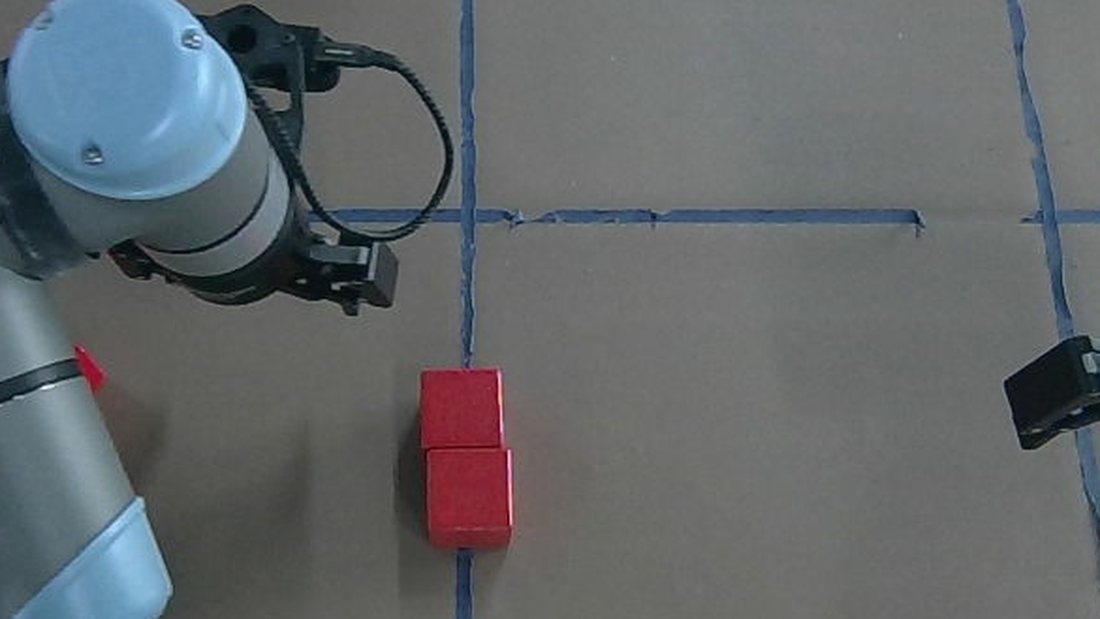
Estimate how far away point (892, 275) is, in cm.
89.0
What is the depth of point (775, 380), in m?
0.85
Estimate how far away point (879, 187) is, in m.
0.91
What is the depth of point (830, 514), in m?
0.82
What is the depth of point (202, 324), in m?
0.87
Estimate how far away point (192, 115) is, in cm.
46.9
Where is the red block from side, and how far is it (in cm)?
(469, 490), 77.9 cm
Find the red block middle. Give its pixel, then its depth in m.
(459, 405), 0.795 m
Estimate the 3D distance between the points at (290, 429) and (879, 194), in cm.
43.1
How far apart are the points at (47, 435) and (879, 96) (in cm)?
65.9
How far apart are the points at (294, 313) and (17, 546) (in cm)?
39.7
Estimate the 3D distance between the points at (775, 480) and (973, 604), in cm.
13.9
